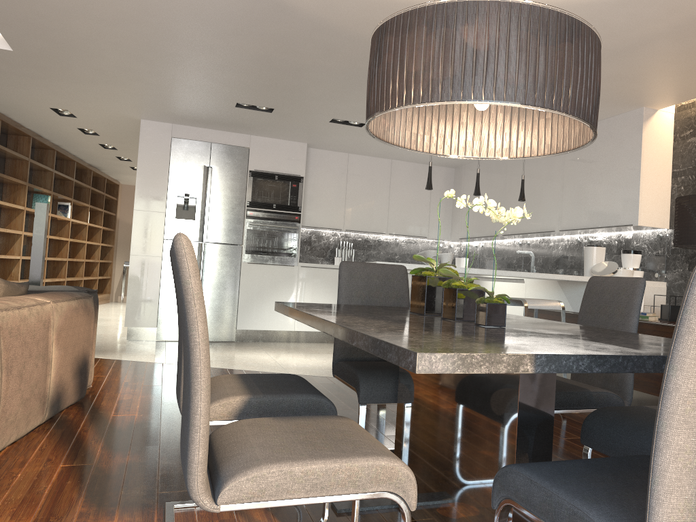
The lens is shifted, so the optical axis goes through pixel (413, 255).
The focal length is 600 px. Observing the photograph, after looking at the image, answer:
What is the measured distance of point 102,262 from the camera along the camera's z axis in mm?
12179

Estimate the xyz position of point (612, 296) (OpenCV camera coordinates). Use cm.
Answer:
(90, 19, 271)

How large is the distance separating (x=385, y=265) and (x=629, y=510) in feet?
6.88

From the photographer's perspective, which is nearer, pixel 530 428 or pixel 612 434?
pixel 530 428

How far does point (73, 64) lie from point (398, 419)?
441 cm

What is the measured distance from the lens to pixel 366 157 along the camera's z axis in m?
8.06

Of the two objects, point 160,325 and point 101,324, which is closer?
point 160,325

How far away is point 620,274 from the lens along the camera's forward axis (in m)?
5.15

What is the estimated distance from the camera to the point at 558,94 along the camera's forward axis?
1.76 metres

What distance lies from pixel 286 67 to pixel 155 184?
2924 millimetres

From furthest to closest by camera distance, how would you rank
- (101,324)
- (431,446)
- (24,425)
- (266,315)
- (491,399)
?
1. (101,324)
2. (266,315)
3. (24,425)
4. (431,446)
5. (491,399)

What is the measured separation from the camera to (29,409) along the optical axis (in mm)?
2824

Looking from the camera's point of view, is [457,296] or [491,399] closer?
[491,399]

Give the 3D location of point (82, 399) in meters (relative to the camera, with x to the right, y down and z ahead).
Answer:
(-2.10, 0.92, 3.79)

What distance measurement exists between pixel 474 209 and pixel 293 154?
5672mm

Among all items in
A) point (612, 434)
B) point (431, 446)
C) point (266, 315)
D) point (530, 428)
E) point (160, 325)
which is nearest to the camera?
point (530, 428)

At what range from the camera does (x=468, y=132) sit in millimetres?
2091

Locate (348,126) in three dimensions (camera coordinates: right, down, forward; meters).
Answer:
(-0.71, -1.40, 6.52)

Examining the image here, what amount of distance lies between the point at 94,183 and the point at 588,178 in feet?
31.3

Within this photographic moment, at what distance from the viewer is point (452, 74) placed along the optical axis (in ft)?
5.70

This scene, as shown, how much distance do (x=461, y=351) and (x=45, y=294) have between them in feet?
9.83

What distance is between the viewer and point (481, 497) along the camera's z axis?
1766 millimetres

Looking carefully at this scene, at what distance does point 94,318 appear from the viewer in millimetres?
3967
